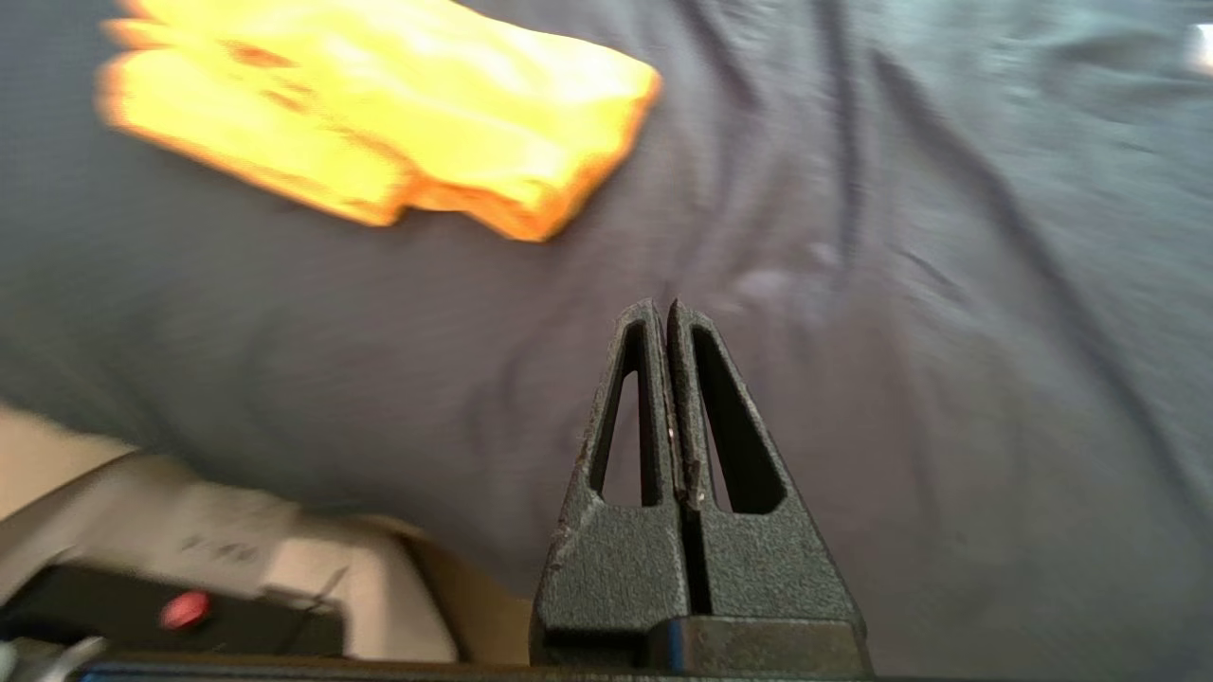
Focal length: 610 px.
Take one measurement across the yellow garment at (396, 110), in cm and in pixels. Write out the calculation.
Physical size ≈ 29.9 cm
Edge pixels: (100, 82), (635, 134)
Size in the image = √((635 − 100)² + (134 − 82)²) = 538 px
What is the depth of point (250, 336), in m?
0.300
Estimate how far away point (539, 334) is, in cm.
28.4
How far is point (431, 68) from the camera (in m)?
0.306
